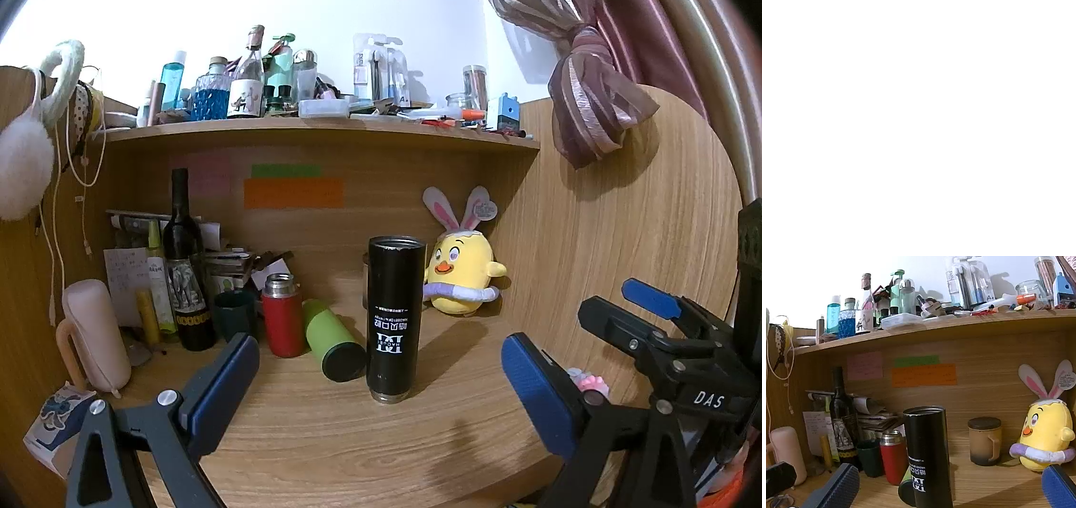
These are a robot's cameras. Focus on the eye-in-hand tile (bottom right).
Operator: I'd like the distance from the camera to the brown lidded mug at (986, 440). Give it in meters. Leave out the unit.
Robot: 0.508
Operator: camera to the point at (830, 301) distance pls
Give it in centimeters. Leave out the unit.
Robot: 61.6
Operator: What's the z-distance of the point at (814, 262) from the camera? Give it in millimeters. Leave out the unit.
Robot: 798
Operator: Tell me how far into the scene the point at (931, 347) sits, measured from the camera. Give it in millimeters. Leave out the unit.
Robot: 636
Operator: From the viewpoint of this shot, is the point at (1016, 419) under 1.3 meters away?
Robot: Yes.
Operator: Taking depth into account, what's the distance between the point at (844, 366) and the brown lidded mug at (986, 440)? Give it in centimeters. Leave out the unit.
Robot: 54.5
